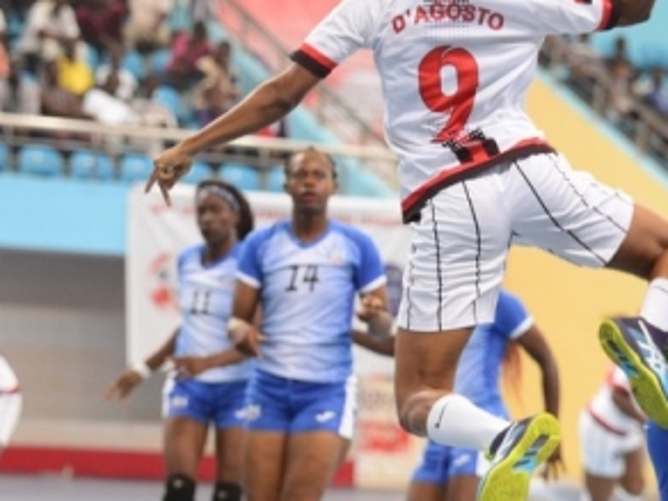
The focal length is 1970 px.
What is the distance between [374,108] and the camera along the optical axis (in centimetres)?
2124

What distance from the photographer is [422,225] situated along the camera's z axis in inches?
245

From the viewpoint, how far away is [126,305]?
63.6 ft

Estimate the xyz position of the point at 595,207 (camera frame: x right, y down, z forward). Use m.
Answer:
(0.82, -0.14, 6.15)

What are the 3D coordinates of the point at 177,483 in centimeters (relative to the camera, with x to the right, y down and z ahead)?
(-80, 119, 1013)

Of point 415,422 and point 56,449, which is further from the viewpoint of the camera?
point 56,449

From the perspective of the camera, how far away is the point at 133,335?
17947 mm

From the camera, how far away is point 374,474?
19603 millimetres

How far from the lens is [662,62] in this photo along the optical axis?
82.9 feet

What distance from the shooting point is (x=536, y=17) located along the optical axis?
20.4 ft

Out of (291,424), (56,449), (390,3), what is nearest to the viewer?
(390,3)

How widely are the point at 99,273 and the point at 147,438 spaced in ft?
6.07

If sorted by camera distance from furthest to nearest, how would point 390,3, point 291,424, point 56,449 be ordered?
1. point 56,449
2. point 291,424
3. point 390,3

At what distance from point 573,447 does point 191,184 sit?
15.5 feet

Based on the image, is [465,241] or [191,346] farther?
[191,346]

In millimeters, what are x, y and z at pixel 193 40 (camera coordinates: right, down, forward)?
(-1468, -2197, 20603)

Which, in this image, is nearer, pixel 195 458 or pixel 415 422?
pixel 415 422

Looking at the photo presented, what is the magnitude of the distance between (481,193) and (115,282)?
48.2 ft

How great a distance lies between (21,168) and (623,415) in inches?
279

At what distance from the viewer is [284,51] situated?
2061cm

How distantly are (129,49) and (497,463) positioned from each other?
15784 millimetres

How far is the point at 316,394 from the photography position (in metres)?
9.25

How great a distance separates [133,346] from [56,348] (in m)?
2.29
